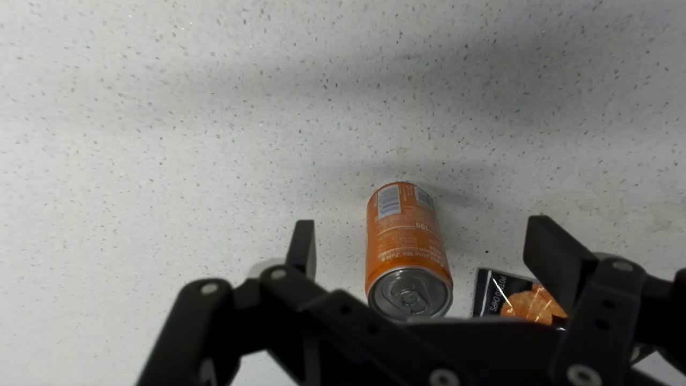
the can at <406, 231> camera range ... 26.0 cm
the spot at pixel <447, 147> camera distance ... 30.5 cm
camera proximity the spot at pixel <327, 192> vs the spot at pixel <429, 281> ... The spot at pixel <429, 281>
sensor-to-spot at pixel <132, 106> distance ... 29.6 cm
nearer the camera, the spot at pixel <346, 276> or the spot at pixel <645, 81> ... The spot at pixel <645, 81>
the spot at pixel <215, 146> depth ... 31.1 cm
